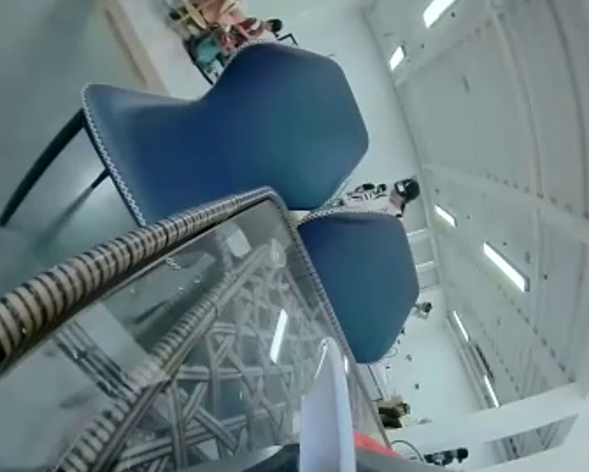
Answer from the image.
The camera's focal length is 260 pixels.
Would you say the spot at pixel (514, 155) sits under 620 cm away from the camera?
Yes.

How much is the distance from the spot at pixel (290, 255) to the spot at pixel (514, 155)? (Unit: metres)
Approx. 3.529 m.

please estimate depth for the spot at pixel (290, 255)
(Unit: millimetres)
Approx. 316 mm.

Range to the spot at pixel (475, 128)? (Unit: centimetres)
Approx. 329.0 cm.

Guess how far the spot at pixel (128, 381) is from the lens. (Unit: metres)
Approx. 0.086 m.

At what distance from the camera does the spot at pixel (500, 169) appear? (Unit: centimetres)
Approx. 298.3 cm.

